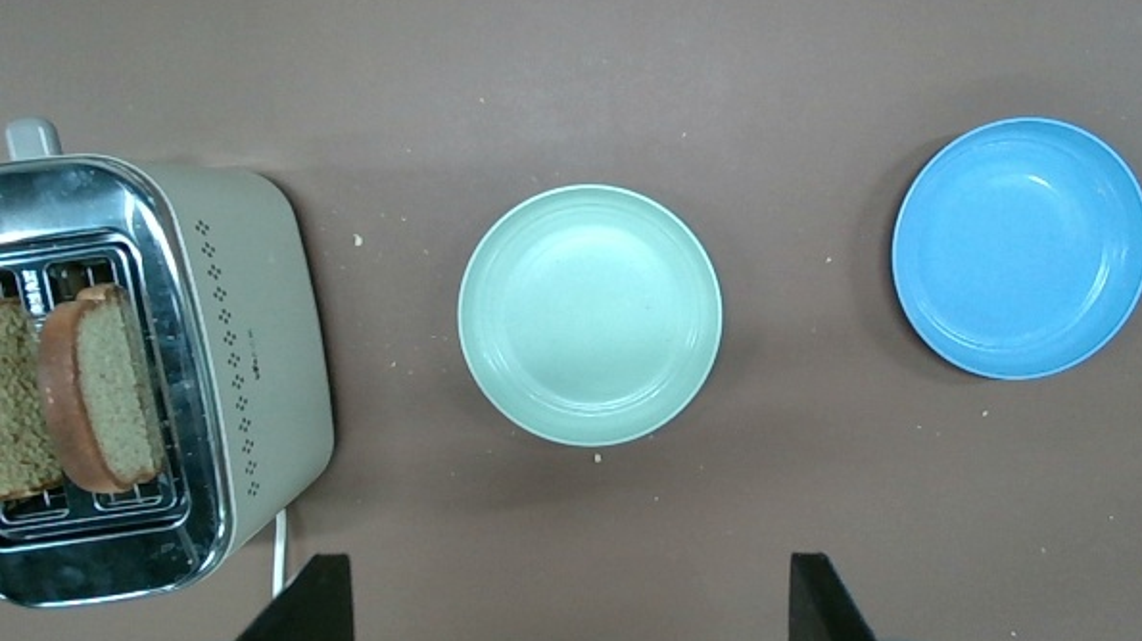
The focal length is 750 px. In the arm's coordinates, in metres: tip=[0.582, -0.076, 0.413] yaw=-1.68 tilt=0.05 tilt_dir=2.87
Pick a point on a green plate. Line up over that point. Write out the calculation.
Green plate: at (590, 290)
Spot straight below the gripper: (611, 297)
Error right in the picture ≈ -0.017 m
Error up in the picture ≈ 0.005 m
Picture right, in the arm's axes = (cos(yaw), sin(yaw)) = (cos(-1.68), sin(-1.68)) = (-0.109, -0.994)
Picture up, in the arm's axes = (-sin(yaw), cos(yaw)) = (0.994, -0.109)
Move = error right * picture right + error up * picture up = -0.017 * (-0.109, -0.994) + 0.005 * (0.994, -0.109) = (0.007, 0.016) m
New position = tip + move = (0.582, -0.076) + (0.007, 0.016) = (0.589, -0.060) m
Distance to move = sqrt(0.007^2 + 0.016^2) = 0.017 m
Already lined up (within 0.02 m)? 0.017 < 0.02, so yes
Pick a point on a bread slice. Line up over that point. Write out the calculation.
Bread slice: at (96, 384)
Spot straight below the gripper: (611, 297)
Error right in the picture ≈ -0.255 m
Error up in the picture ≈ -0.010 m
Picture right, in the arm's axes = (cos(yaw), sin(yaw)) = (cos(-1.68), sin(-1.68)) = (-0.109, -0.994)
Picture up, in the arm's axes = (-sin(yaw), cos(yaw)) = (0.994, -0.109)
Move = error right * picture right + error up * picture up = -0.255 * (-0.109, -0.994) + (-0.010) * (0.994, -0.109) = (0.018, 0.255) m
New position = tip + move = (0.582, -0.076) + (0.018, 0.255) = (0.600, 0.179) m
Distance to move = sqrt(0.018^2 + 0.255^2) = 0.256 m
Already lined up (within 0.02 m)? 0.256 >= 0.02, so no
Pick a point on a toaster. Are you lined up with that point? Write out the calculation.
Toaster: at (202, 246)
Spot straight below the gripper: (611, 297)
Error right in the picture ≈ -0.231 m
Error up in the picture ≈ 0.055 m
Picture right, in the arm's axes = (cos(yaw), sin(yaw)) = (cos(-1.68), sin(-1.68)) = (-0.109, -0.994)
Picture up, in the arm's axes = (-sin(yaw), cos(yaw)) = (0.994, -0.109)
Move = error right * picture right + error up * picture up = -0.231 * (-0.109, -0.994) + 0.055 * (0.994, -0.109) = (0.080, 0.224) m
New position = tip + move = (0.582, -0.076) + (0.080, 0.224) = (0.662, 0.148) m
Distance to move = sqrt(0.080^2 + 0.224^2) = 0.238 m
Lined up (within 0.02 m)? 0.238 >= 0.02, so no
